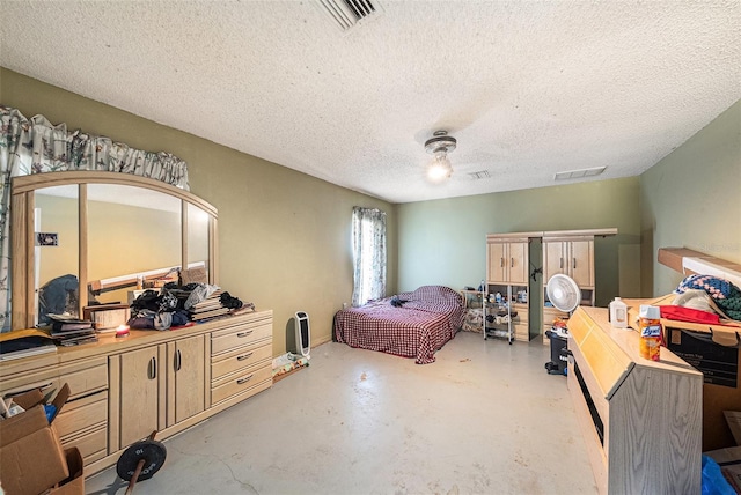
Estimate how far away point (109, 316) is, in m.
1.84
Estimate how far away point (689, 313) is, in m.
1.47
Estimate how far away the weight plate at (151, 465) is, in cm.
154.6
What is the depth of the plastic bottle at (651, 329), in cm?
131.9
